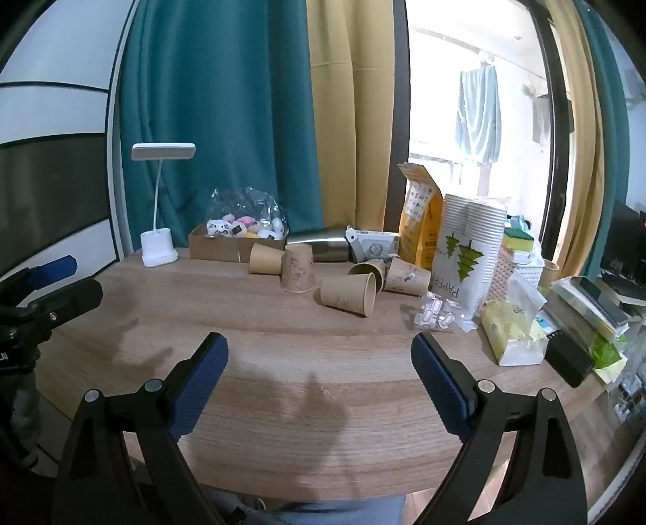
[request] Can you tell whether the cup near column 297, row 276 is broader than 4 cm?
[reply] Yes.
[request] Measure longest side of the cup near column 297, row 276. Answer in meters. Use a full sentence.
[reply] Measured along its longest side, the cup near column 297, row 276 is about 0.097 m.
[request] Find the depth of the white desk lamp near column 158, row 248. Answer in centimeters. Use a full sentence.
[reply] The depth of the white desk lamp near column 158, row 248 is 57.5 cm.
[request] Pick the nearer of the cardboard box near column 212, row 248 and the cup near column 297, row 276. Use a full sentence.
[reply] Between the cardboard box near column 212, row 248 and the cup near column 297, row 276, the one more in the foreground is the cup.
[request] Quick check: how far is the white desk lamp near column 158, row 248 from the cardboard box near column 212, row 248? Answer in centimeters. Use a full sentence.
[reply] The distance of the white desk lamp near column 158, row 248 from the cardboard box near column 212, row 248 is about 16.6 cm.
